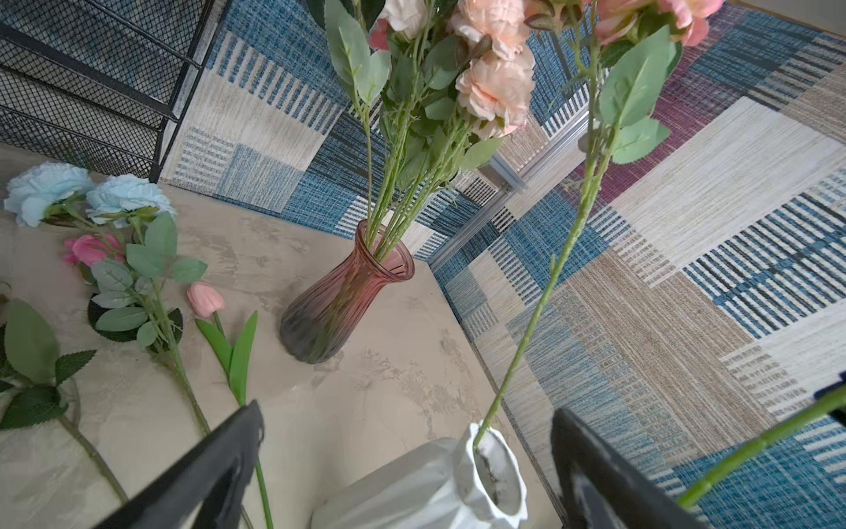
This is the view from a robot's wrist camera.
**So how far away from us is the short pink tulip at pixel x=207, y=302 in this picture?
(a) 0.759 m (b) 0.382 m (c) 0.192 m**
b

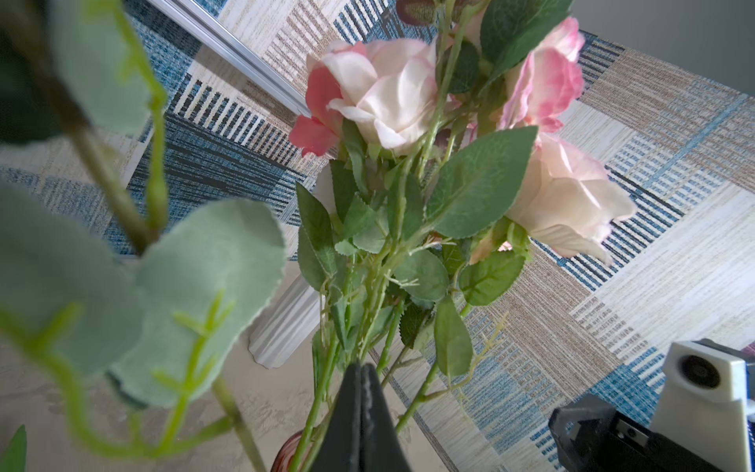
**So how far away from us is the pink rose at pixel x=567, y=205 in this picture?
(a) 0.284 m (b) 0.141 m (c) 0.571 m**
b

